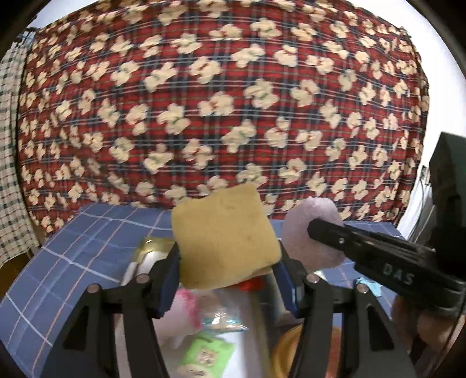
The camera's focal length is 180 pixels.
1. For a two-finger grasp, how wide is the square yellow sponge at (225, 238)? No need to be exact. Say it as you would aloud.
Six centimetres
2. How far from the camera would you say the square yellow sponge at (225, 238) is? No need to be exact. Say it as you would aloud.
Ten centimetres
